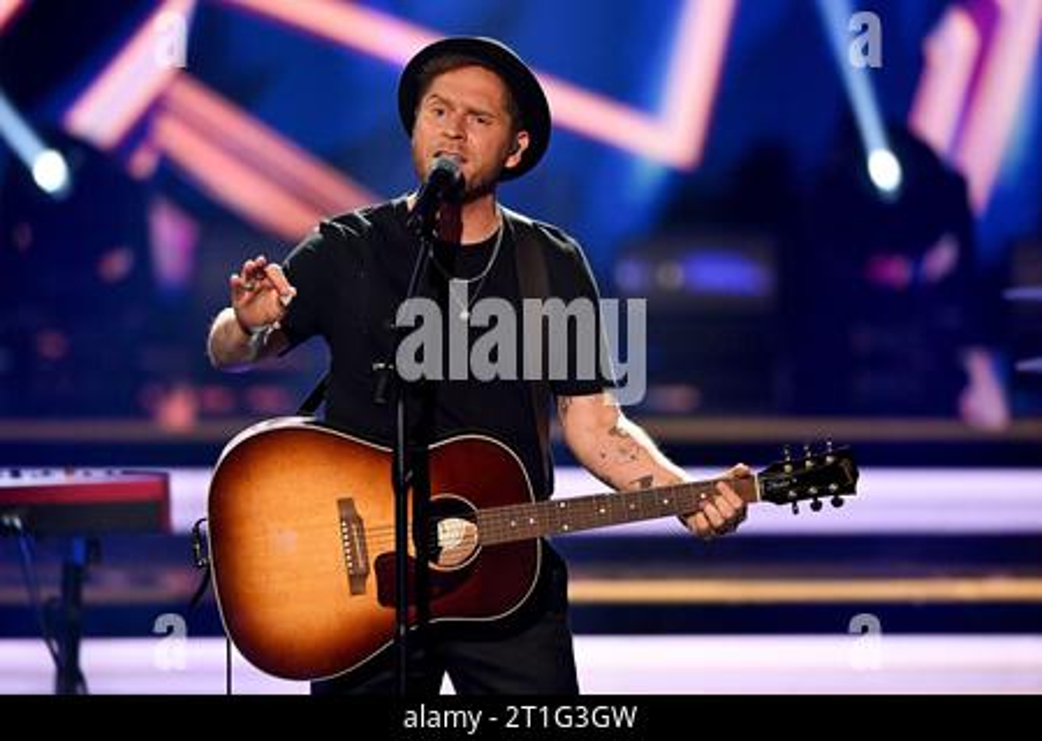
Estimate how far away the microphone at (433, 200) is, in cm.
657.4
